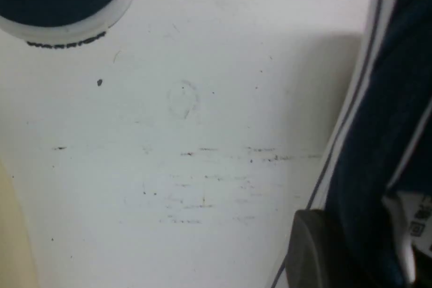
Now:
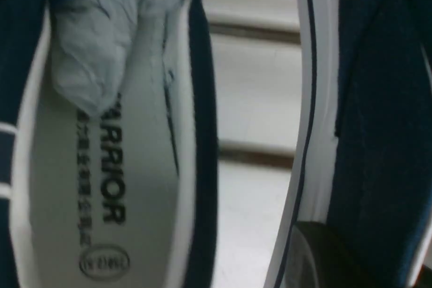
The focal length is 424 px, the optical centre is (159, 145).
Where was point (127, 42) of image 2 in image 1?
out of view
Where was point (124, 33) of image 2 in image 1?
out of view
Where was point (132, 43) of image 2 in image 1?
out of view
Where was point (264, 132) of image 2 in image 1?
out of view
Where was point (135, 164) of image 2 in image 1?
out of view
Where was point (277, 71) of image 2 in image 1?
out of view
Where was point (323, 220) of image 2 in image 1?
on the gripper
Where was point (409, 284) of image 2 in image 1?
on the gripper
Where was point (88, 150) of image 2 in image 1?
out of view
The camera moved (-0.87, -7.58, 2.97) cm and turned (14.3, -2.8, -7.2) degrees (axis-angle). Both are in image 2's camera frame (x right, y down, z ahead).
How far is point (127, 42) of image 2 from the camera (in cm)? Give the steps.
In image 1: out of view, so can't triangulate
Depth ≈ 15.5 cm
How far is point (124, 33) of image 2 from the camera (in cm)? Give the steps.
In image 1: out of view, so can't triangulate
Depth ≈ 15.5 cm
